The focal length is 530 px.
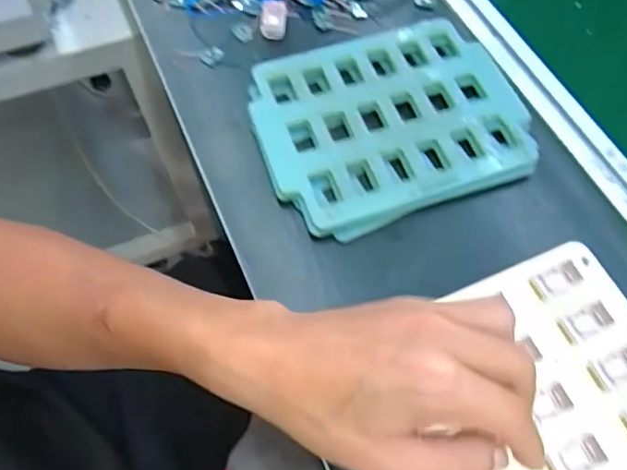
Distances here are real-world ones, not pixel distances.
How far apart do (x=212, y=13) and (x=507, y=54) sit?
0.30 metres

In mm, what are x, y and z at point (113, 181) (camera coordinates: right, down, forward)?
(-486, -131, 1330)

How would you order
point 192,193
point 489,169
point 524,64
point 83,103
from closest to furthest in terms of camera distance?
point 489,169, point 524,64, point 192,193, point 83,103

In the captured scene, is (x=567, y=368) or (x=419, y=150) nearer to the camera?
(x=567, y=368)

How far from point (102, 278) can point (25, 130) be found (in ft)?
3.80

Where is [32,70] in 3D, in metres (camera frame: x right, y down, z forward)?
(-0.325, -0.191, 0.639)

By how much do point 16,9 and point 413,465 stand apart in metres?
0.59

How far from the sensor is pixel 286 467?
38.46 inches

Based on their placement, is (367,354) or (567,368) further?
(567,368)

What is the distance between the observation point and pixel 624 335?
0.33 m

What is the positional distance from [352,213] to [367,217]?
1.3 centimetres

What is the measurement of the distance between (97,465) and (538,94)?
18.68 inches

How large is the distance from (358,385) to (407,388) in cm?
2.0

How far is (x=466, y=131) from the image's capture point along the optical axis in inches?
17.92

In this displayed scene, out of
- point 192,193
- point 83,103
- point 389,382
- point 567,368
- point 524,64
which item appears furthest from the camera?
point 83,103

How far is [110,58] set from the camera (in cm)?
66.0

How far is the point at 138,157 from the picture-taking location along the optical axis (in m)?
1.34

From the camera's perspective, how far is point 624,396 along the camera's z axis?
1.029 feet

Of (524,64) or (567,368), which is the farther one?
(524,64)

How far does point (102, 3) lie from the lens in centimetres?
68.3

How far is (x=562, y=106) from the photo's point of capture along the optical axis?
0.49 m

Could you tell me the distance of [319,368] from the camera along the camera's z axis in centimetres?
22.9

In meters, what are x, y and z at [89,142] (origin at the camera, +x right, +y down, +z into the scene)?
(-0.530, -0.219, 1.298)
